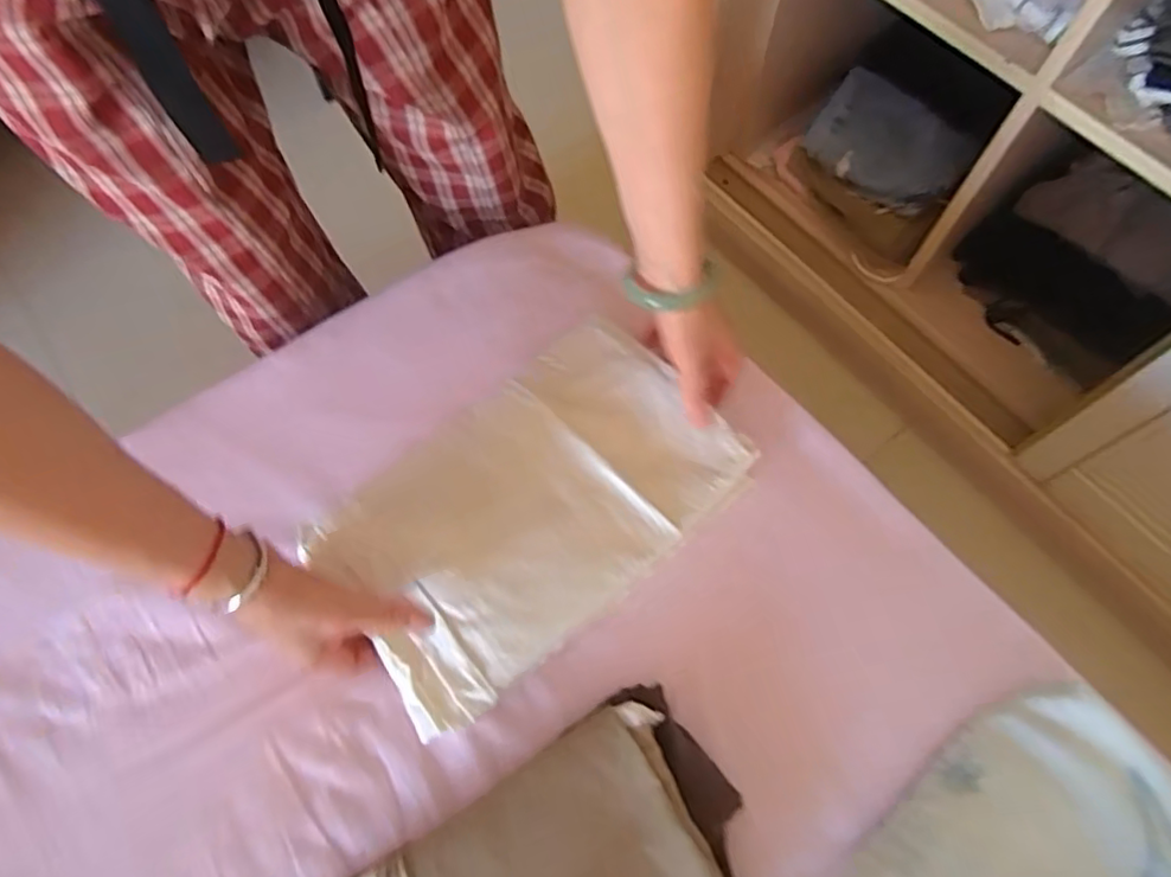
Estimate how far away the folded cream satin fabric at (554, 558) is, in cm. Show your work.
Opposite edges: (406, 712), (740, 433)
True size ~ 32.8 cm
Size in the image = sqrt((740 - 406)**2 + (712 - 433)**2) = 435 px
Focal length ~ 690 px
Distance from the camera = focal length * true size / size in the image = 690 * 32.8 / 435 = 52.0 cm
